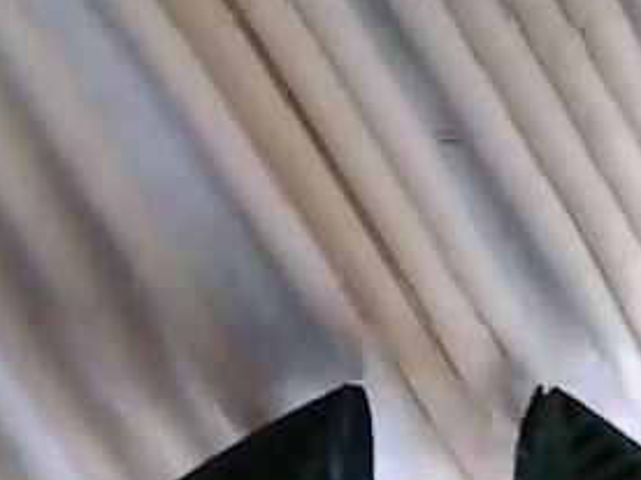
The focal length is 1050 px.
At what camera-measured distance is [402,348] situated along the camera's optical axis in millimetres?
140

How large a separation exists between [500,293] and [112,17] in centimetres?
6.1

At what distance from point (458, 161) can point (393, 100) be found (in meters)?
0.01

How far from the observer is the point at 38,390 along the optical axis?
0.14 meters

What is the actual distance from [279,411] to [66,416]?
0.089ft

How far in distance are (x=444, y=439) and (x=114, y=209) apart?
0.176 feet

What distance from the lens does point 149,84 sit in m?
0.13

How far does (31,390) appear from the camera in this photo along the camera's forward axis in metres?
0.14

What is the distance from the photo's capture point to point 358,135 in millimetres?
131

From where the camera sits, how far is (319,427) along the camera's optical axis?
12.1 cm

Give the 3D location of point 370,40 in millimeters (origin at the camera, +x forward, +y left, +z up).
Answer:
(128, -6, 24)

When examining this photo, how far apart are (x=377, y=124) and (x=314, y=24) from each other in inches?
0.57

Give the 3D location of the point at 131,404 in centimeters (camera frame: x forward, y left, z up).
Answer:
(13.8, 2.4, -2.1)

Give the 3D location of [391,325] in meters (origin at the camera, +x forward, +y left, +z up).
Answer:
(0.139, -0.009, -0.011)

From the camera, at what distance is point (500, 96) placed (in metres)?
0.13

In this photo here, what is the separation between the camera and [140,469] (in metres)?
0.14

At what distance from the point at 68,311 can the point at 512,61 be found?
64 millimetres

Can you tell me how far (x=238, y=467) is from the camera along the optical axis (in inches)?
4.45
